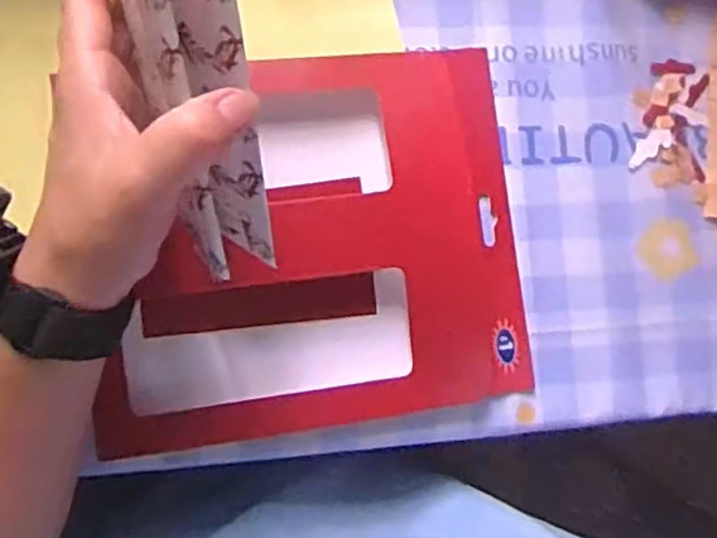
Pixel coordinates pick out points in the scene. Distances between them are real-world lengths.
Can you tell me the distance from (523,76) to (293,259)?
6.80 inches

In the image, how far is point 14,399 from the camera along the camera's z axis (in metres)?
0.295

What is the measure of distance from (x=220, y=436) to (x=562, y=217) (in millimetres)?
227

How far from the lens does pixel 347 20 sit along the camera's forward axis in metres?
0.412

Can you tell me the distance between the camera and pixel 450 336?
40.0 cm

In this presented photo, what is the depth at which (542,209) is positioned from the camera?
0.430m

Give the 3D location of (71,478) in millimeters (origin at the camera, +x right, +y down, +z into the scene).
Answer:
(-134, 97, 338)

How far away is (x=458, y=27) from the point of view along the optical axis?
0.424 meters

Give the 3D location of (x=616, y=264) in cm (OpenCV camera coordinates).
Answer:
(14.9, -0.3, 43.7)

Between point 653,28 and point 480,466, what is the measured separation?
37.9cm

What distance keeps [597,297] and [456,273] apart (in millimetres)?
90

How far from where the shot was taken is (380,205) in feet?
1.274

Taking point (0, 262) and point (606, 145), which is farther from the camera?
point (606, 145)

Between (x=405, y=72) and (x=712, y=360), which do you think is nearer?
(x=405, y=72)

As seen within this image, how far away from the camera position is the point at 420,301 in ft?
1.287

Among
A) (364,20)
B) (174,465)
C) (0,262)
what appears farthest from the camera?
(364,20)

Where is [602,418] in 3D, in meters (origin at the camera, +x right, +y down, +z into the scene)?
(0.140, 0.086, 0.433)

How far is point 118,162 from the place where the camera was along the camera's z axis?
0.863 ft

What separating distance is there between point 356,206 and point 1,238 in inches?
6.82

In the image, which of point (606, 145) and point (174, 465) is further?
point (606, 145)

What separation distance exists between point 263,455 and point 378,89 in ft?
0.671

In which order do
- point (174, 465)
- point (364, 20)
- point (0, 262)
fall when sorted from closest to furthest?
point (0, 262) < point (174, 465) < point (364, 20)

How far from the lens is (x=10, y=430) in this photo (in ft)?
0.985
